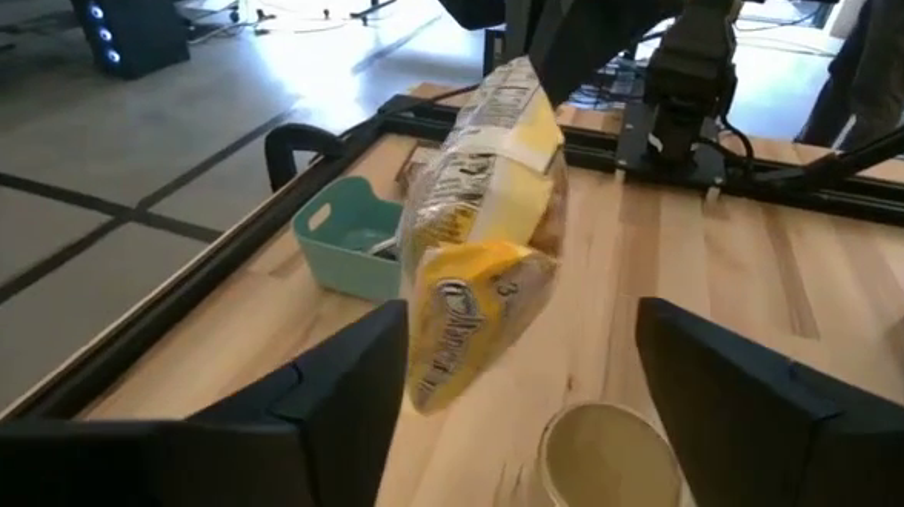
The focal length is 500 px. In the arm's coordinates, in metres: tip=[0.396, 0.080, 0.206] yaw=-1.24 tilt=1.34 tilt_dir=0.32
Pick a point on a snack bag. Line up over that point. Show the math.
Snack bag: at (480, 229)
Where the gripper would land: below the image
Gap right in the image ≈ -0.011 m
Gap up in the image ≈ 0.029 m
Image right, in the arm's axes = (cos(yaw), sin(yaw)) = (cos(-1.24), sin(-1.24)) = (0.325, -0.946)
Image up, in the arm's axes = (-sin(yaw), cos(yaw)) = (0.946, 0.325)
Move = gap right * image right + gap up * image up = -0.011 * (0.325, -0.946) + 0.029 * (0.946, 0.325) = (0.024, 0.020) m
Goal = tip + move = (0.396, 0.080) + (0.024, 0.020) = (0.420, 0.100) m
Distance to move = sqrt(0.024^2 + 0.020^2) = 0.031 m
Lined up before the move (within 0.02 m)? 0.031 >= 0.02, so no
